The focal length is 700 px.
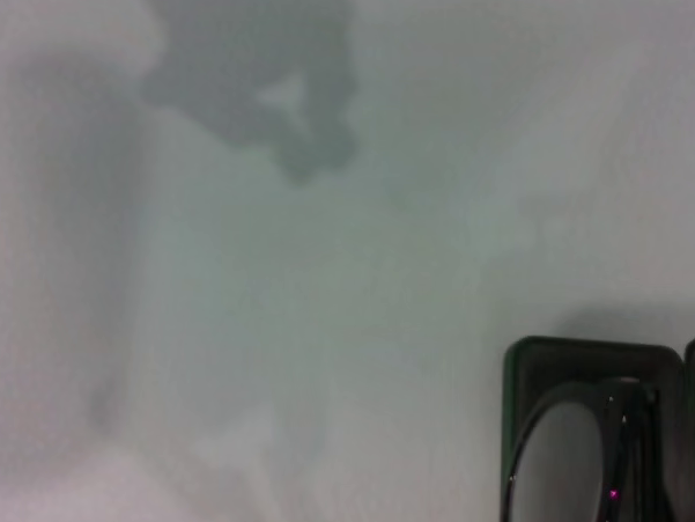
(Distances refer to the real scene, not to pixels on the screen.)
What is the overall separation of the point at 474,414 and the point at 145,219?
16.0cm

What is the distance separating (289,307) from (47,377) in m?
0.099

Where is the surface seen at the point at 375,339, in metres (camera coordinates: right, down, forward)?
(0.012, 0.033, 0.291)

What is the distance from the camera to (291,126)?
31.3 cm

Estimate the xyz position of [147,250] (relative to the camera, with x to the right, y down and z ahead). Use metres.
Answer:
(-0.084, -0.004, 0.295)

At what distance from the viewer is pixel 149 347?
28.5 cm

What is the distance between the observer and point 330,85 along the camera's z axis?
32.0 cm

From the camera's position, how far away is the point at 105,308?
0.288m

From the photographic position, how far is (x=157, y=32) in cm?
31.8

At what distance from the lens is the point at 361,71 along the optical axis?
32.3 centimetres

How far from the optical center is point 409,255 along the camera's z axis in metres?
0.302

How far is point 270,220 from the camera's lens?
301 mm

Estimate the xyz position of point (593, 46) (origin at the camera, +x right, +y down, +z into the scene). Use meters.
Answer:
(0.115, -0.100, 0.331)

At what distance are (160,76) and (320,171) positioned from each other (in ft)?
0.273

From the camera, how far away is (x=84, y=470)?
0.272 metres

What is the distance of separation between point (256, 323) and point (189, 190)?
0.065 meters

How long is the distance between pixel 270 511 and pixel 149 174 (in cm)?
14.8

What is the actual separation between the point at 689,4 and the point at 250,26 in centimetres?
21.0
